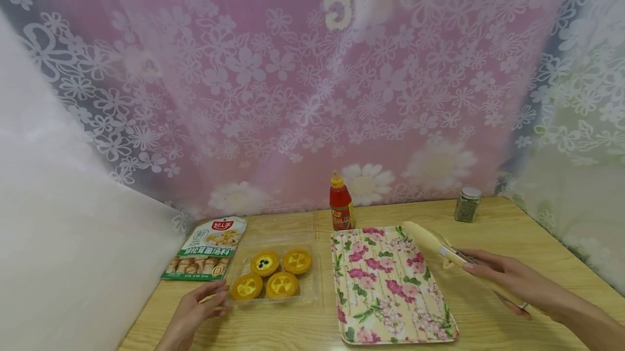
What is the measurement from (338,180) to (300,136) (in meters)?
0.15

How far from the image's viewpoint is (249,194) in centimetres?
75.0

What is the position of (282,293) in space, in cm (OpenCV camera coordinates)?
(-5.1, 28.6, 51.3)

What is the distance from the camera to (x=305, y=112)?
0.55 metres

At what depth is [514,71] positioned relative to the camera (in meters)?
0.49

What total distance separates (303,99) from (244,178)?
0.32 metres

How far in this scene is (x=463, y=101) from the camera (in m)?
0.55

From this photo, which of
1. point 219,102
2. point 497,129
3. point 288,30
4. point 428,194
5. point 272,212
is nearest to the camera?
point 288,30

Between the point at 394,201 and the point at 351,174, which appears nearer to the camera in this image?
the point at 351,174

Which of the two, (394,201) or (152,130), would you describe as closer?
(152,130)

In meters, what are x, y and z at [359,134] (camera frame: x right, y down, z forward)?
(0.134, -0.115, 0.590)

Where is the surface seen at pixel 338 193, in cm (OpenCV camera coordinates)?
(8.2, 5.0, 60.2)

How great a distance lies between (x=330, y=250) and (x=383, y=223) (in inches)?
7.20

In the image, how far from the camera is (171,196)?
2.296 ft

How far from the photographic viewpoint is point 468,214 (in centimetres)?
62.5

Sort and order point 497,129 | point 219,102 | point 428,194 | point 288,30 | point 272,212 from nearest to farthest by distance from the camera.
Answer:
point 288,30 → point 219,102 → point 497,129 → point 428,194 → point 272,212

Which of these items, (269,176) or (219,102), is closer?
(219,102)

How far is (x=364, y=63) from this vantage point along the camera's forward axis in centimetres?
47.7

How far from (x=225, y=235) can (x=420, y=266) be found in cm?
55.2

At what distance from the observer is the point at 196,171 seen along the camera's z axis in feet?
2.18

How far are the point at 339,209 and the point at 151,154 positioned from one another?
0.50 metres

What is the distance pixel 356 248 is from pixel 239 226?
371 millimetres

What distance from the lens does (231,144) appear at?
0.59m
